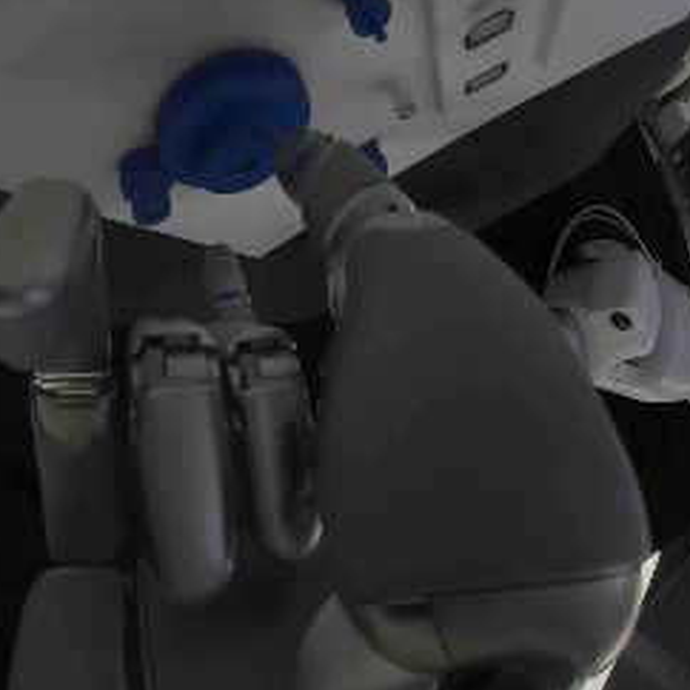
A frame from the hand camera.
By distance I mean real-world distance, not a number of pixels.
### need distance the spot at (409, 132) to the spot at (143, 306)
The distance from the spot at (409, 132) to the spot at (143, 306) is 22.0 centimeters.

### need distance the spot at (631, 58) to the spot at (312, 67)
The distance from the spot at (631, 58) to the spot at (312, 67) is 27.8 centimeters.

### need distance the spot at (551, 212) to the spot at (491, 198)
The distance from the spot at (551, 212) to the spot at (491, 198) is 85.6 centimeters.

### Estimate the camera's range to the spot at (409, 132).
Relative to the camera, the spot at (409, 132) sits at a depth of 20.9 centimeters.

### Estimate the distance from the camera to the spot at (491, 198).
The spot at (491, 198) lies at roughly 43.9 centimeters from the camera.

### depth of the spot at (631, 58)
In this image, the depth of the spot at (631, 58) is roughly 22.1 centimeters.

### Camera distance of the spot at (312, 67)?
The camera depth at the spot at (312, 67) is 13.0 centimeters.

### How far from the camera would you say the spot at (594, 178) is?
In this image, the depth of the spot at (594, 178) is roughly 106.8 centimeters.

